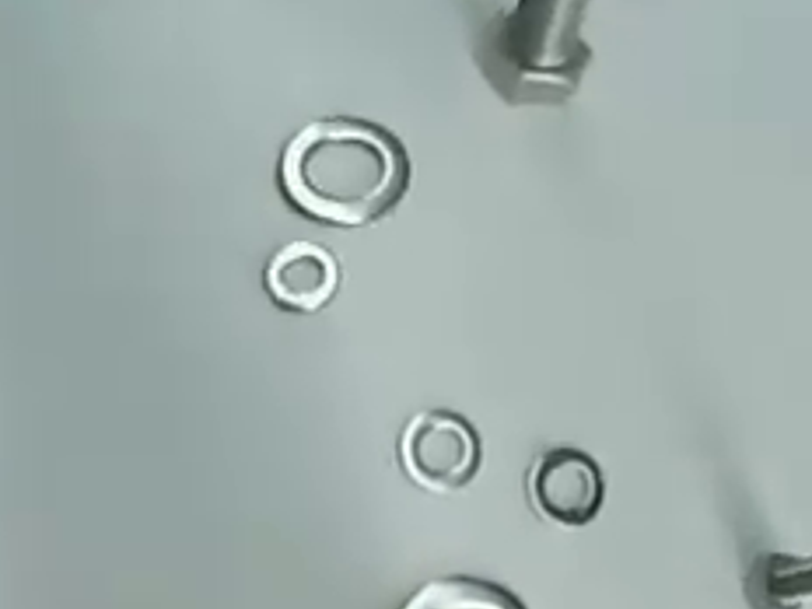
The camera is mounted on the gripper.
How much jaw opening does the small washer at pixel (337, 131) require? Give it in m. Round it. about 0.03 m
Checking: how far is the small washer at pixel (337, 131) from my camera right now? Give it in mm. about 194 mm
